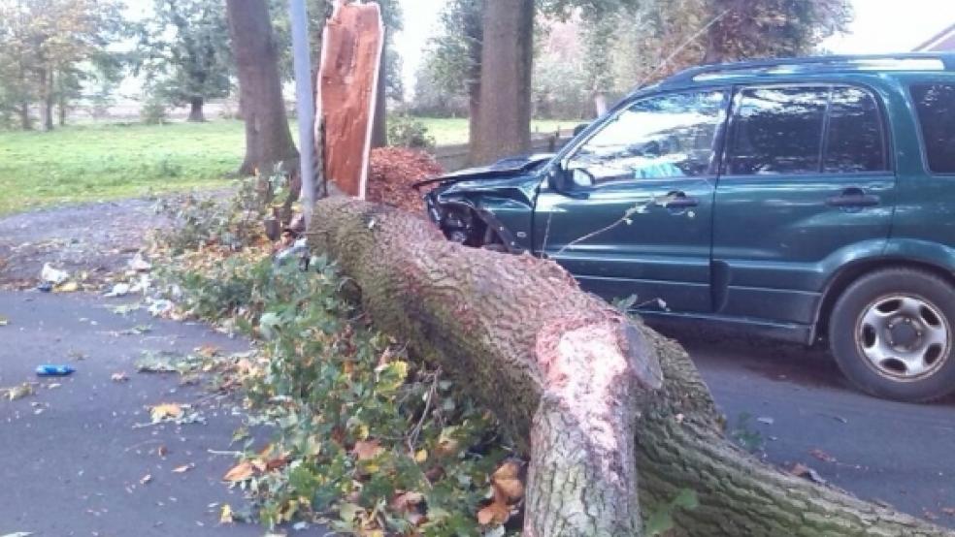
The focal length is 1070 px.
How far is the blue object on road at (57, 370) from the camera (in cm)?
677.0
